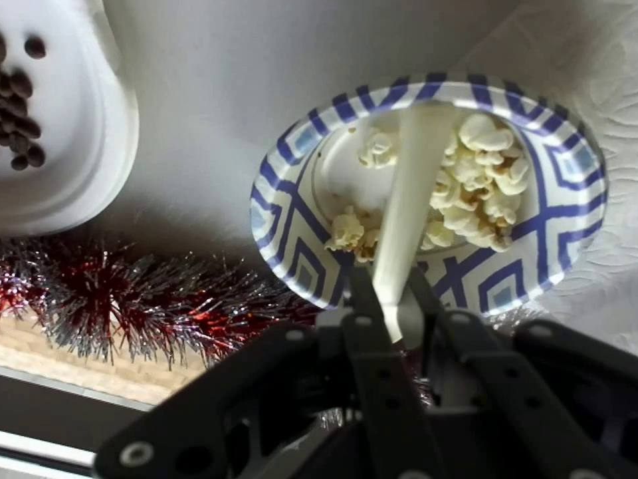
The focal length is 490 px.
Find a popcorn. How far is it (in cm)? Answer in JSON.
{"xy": [379, 152], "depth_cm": 20.3}
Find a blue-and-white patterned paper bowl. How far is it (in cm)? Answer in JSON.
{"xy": [482, 280], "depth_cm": 24.8}
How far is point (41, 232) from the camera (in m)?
0.27
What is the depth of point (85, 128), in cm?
22.4
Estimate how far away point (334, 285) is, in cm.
24.8
